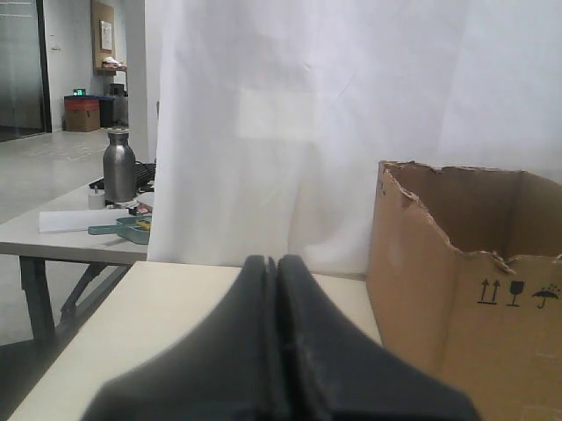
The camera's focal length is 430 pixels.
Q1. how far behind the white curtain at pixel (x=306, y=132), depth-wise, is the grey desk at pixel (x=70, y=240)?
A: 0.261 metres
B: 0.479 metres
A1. A

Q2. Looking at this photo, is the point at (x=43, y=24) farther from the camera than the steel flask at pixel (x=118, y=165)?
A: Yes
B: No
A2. A

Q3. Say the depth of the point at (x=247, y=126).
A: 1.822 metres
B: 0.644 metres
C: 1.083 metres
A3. B

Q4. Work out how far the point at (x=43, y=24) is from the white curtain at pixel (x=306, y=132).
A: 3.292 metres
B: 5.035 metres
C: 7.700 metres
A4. B

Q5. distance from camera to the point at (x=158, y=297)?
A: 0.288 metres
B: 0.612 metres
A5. B

